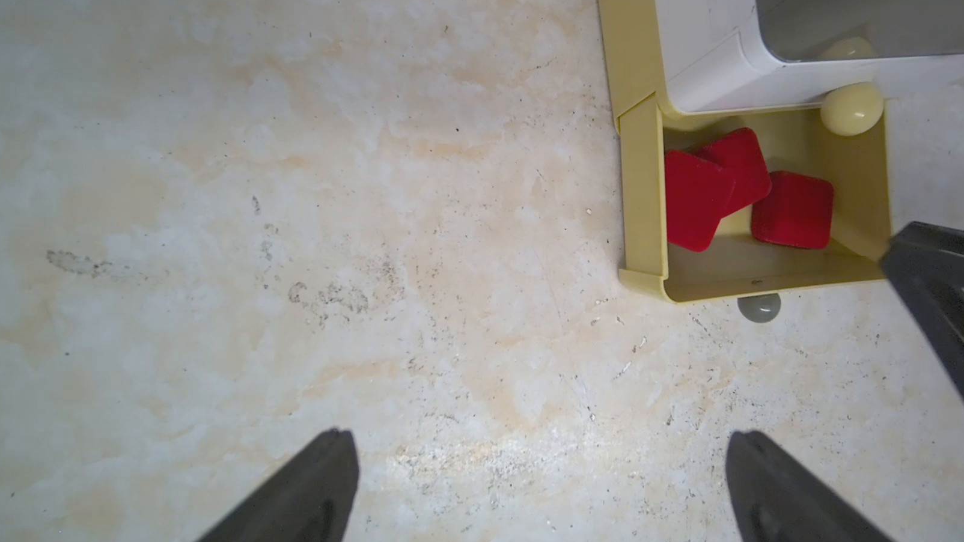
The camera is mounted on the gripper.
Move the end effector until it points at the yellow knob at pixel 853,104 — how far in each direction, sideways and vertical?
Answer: 17.4cm to the right, 4.0cm up
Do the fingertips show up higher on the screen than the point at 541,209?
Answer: no
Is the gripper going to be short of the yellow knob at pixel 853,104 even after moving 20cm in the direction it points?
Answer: no
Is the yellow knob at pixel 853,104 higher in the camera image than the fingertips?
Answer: yes
